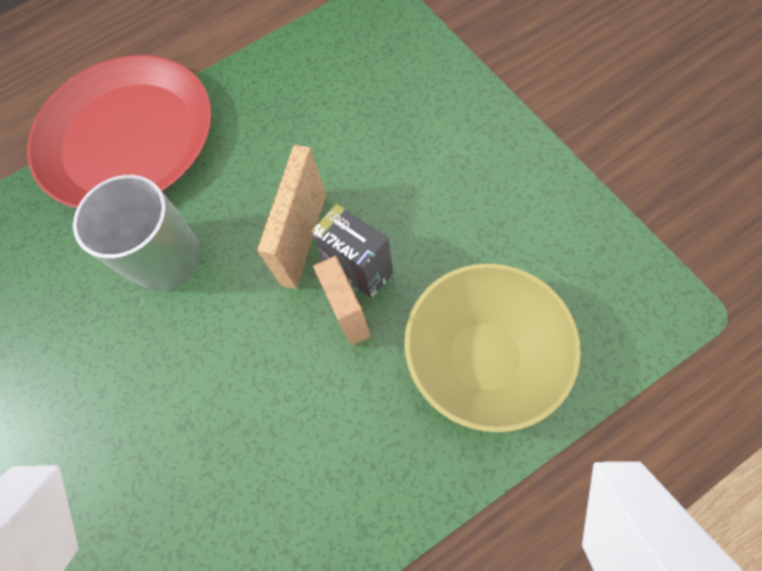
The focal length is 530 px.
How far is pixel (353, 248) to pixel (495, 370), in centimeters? 12.0
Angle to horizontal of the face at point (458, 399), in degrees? 47
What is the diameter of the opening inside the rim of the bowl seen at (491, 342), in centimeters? 9.6
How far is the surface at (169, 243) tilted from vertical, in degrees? 1
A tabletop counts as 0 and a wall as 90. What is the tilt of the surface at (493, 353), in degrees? 0
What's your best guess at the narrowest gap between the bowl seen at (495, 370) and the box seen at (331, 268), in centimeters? 2.5
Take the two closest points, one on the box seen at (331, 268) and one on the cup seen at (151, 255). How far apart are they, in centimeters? 9.8
